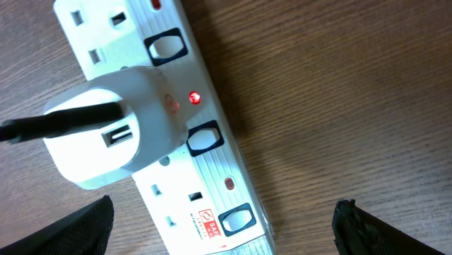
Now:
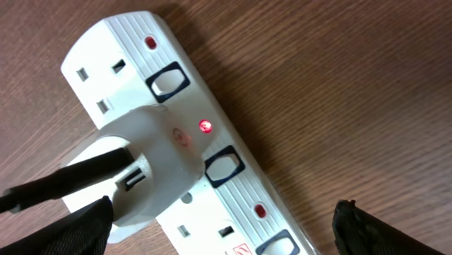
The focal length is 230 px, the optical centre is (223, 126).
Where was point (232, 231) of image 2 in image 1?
[201, 197]
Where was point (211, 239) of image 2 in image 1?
[180, 200]
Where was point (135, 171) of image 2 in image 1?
[123, 127]
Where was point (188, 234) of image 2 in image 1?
[159, 193]
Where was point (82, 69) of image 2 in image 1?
[77, 12]
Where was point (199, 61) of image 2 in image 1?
[200, 32]
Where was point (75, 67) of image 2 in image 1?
[70, 8]
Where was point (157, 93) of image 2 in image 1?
[154, 56]
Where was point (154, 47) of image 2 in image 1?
[158, 7]
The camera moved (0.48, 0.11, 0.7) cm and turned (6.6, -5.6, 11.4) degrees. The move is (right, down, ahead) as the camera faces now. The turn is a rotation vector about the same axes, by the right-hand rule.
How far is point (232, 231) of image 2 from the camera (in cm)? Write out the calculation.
Same point in image 1: (201, 197)
Lens distortion: small
Corrected for the turn = (201, 197) rotated by (-6.6, 5.6, -11.4) degrees = (241, 228)
Disparity in x = 241 - 232 = 9 px, too small to triangulate
Depth ≈ 12.5 cm
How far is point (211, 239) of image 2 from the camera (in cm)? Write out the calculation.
Same point in image 1: (180, 200)
Lens distortion: small
Corrected for the turn = (180, 200) rotated by (-6.6, 5.6, -11.4) degrees = (220, 235)
Disparity in x = 220 - 211 = 9 px, too small to triangulate
Depth ≈ 12.7 cm
